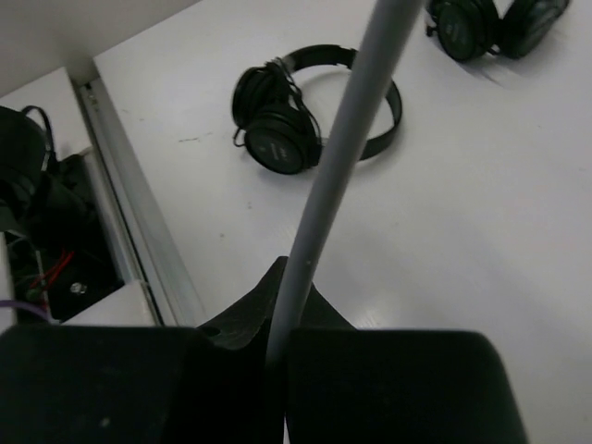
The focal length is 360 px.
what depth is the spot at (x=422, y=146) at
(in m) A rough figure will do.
0.36 meters, roughly.
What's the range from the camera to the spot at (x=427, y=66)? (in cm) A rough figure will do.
Maybe 41 centimeters.
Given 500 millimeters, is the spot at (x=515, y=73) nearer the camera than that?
yes
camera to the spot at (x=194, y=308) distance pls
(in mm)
Maybe 323 millimeters.
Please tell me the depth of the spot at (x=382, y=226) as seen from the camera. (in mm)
The camera is 328 millimeters from the spot at (x=382, y=226).
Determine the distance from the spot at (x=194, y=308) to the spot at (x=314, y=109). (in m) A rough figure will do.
approx 0.25 meters
